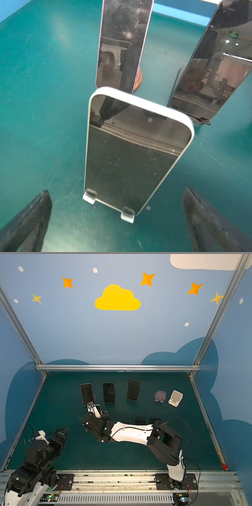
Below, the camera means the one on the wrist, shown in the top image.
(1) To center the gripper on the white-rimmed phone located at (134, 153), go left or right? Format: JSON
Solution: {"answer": "right"}
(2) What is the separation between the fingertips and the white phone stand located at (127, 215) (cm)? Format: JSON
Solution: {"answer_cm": 10.3}
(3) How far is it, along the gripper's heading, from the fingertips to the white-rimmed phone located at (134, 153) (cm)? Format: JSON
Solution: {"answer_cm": 3.9}
